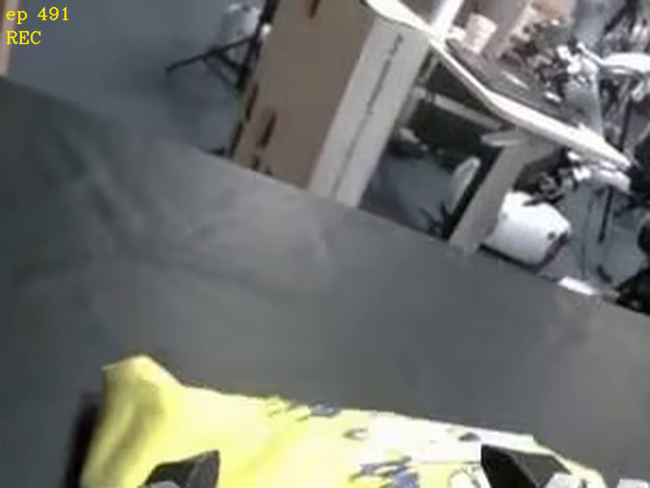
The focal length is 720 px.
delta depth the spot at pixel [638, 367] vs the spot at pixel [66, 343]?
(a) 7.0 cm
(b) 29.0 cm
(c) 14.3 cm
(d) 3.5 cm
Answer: b
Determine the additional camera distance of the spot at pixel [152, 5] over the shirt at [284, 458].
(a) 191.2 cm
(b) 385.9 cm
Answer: b
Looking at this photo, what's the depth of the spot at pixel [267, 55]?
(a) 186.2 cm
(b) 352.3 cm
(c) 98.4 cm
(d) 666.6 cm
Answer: a
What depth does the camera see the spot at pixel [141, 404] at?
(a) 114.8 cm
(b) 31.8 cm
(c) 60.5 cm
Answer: b
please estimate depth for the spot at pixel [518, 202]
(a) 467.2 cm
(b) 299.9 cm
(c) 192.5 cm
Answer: b
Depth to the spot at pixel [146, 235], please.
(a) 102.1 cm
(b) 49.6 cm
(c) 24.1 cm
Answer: b
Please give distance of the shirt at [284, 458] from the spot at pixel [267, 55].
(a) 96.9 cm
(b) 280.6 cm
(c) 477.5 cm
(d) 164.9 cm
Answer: d
